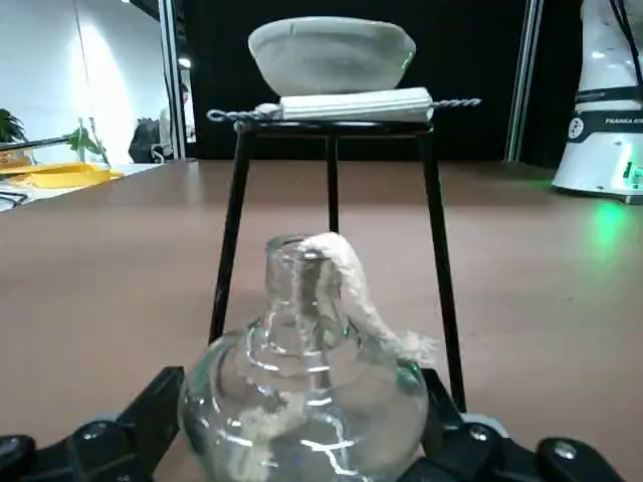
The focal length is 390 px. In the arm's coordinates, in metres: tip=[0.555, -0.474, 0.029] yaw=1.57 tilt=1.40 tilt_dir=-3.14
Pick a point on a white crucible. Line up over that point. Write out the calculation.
White crucible: pixel (332, 55)
Spot straight below the gripper: (302, 372)
Error right in the image ≈ 0.012 m
Error up in the image ≈ 0.007 m
Image right, in the arm's axes = (cos(yaw), sin(yaw)) = (cos(1.57), sin(1.57)) = (0.001, 1.000)
Image up, in the arm's axes = (-sin(yaw), cos(yaw)) = (-1.000, 0.001)
Move = error right * image right + error up * image up = 0.012 * (0.001, 1.000) + 0.007 * (-1.000, 0.001) = (-0.007, 0.012) m
Target = tip + move = (0.555, -0.474) + (-0.007, 0.012) = (0.548, -0.462) m
Length of the move = sqrt((-0.007)^2 + 0.012^2) = 0.014 m
Already lined up (within 0.02 m)? 0.014 < 0.02, so yes
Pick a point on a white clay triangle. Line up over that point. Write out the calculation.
White clay triangle: pixel (357, 102)
Spot straight below the gripper: (302, 372)
Error right in the image ≈ 0.021 m
Error up in the image ≈ 0.009 m
Image right, in the arm's axes = (cos(yaw), sin(yaw)) = (cos(1.57), sin(1.57)) = (0.001, 1.000)
Image up, in the arm's axes = (-sin(yaw), cos(yaw)) = (-1.000, 0.001)
Move = error right * image right + error up * image up = 0.021 * (0.001, 1.000) + 0.009 * (-1.000, 0.001) = (-0.009, 0.021) m
Target = tip + move = (0.555, -0.474) + (-0.009, 0.021) = (0.546, -0.453) m
Length of the move = sqrt((-0.009)^2 + 0.021^2) = 0.023 m
Already lined up (within 0.02 m)? 0.023 >= 0.02, so no
